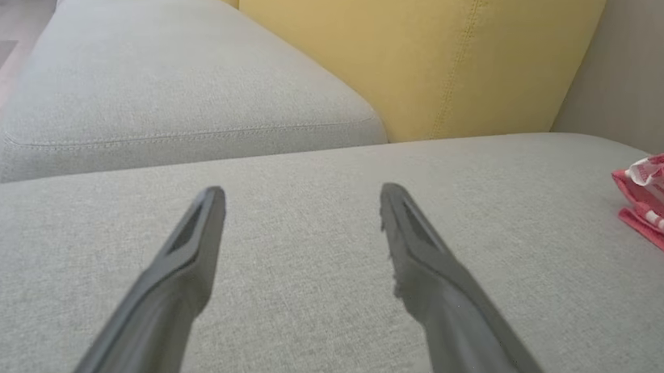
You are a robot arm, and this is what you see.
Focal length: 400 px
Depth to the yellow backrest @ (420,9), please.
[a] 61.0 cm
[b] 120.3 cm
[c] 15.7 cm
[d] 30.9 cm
a
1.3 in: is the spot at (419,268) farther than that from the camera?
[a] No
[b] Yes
b
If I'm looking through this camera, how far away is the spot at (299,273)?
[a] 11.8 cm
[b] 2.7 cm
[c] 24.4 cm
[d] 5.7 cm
c
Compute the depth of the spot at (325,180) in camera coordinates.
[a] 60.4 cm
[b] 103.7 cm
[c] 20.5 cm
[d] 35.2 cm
d
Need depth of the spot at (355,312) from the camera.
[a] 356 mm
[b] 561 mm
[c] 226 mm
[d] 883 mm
c
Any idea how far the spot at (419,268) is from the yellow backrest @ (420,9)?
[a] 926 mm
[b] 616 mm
b
